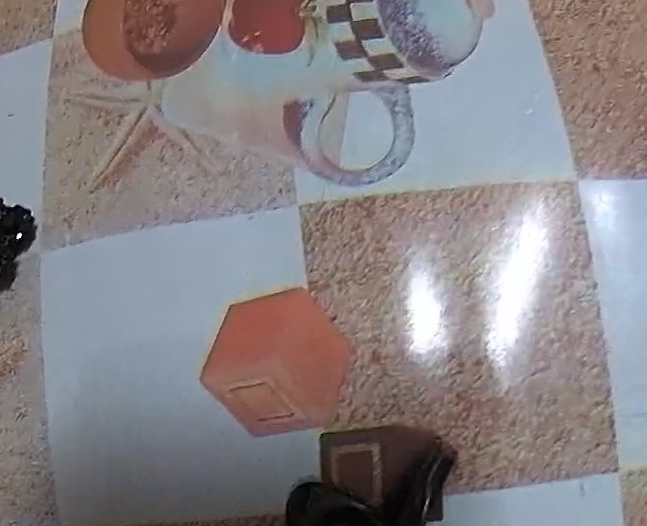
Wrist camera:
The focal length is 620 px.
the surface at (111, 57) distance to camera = 15.4 centimeters
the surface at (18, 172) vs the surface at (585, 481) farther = The surface at (18, 172)
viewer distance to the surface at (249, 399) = 12.9 centimeters
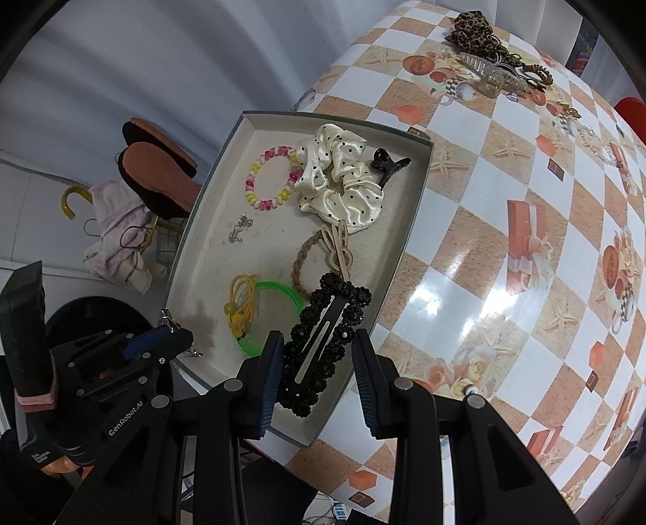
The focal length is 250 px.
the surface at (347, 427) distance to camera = 20.8 centimeters
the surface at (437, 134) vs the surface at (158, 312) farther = The surface at (158, 312)
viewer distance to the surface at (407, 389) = 7.1 centimeters
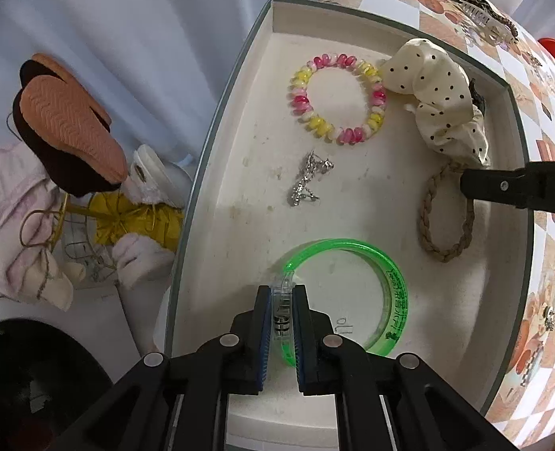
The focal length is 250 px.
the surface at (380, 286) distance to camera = 13.0 centimeters
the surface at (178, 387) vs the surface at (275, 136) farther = The surface at (275, 136)
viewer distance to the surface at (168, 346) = 10.2 centimeters
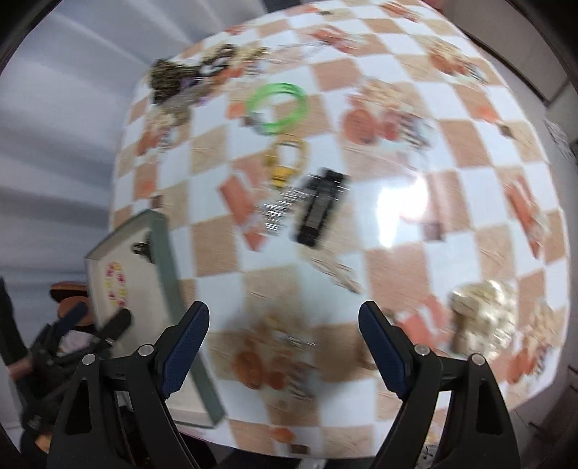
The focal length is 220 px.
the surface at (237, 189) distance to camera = 24.5 centimeters
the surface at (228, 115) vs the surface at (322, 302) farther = The surface at (228, 115)
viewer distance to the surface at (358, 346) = 19.5 centimeters
